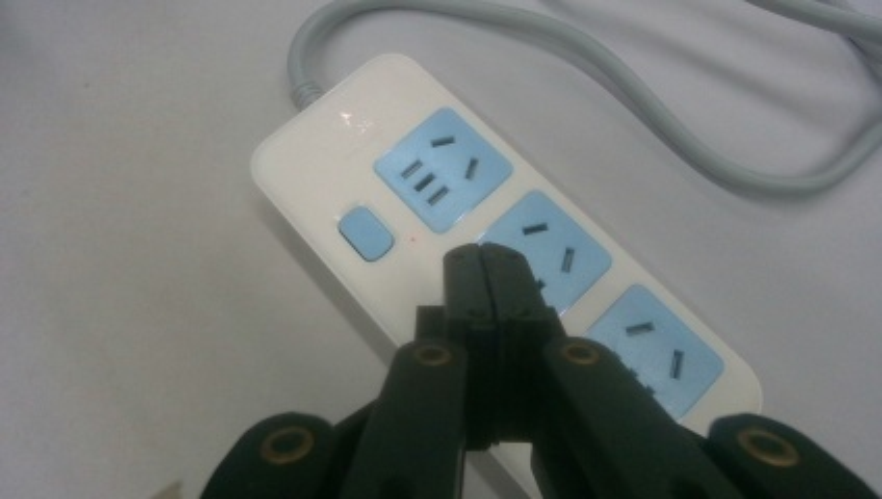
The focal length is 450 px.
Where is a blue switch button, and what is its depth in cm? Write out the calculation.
Position in the image: (365, 233)
Edges: (347, 214), (385, 252)
Span in the image = √((385 - 347)² + (252 - 214)²) = 54 px
Real span ≈ 1.8 cm
Depth = focal length · real span / span in the image = 450 · 1.8 / 54 = 15.0 cm
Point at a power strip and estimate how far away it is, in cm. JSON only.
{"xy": [396, 181], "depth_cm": 14.7}
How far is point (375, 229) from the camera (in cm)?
14.2
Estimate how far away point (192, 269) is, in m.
0.17
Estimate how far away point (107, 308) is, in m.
0.17
